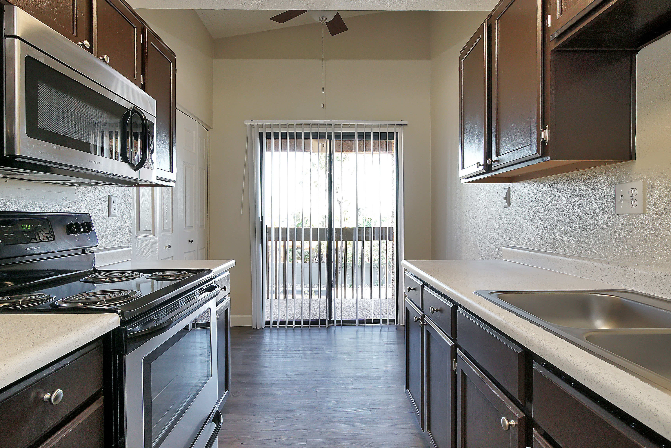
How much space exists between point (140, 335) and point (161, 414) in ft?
1.14

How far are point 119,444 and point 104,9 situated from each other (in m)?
1.60

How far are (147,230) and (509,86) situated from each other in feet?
7.90

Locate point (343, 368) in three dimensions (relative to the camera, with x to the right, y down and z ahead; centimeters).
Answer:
(6, 112, 293)

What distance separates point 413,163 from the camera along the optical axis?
4076 millimetres

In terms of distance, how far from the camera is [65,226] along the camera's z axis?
1.62 metres

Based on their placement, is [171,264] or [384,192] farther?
[384,192]

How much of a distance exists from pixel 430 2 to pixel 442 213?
6.71ft

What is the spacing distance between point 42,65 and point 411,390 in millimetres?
2213

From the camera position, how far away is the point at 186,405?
148 cm

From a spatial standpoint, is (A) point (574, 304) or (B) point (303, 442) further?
(B) point (303, 442)

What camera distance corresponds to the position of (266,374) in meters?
2.82

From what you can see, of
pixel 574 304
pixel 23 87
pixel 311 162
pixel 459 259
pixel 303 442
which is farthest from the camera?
pixel 311 162

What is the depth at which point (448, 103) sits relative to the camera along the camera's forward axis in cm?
351

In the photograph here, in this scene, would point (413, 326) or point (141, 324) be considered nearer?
point (141, 324)

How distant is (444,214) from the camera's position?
369 centimetres

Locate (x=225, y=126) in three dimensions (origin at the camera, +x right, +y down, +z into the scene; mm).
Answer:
(-1193, -1055, 4026)

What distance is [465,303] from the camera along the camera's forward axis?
4.21ft

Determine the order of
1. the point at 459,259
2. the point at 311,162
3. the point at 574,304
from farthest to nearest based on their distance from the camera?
the point at 311,162, the point at 459,259, the point at 574,304

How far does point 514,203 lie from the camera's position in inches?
91.7

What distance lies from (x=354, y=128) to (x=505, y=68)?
2.39 meters

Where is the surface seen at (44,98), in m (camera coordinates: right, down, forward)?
(-0.88, -0.38, 1.11)

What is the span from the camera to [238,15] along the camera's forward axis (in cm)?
359
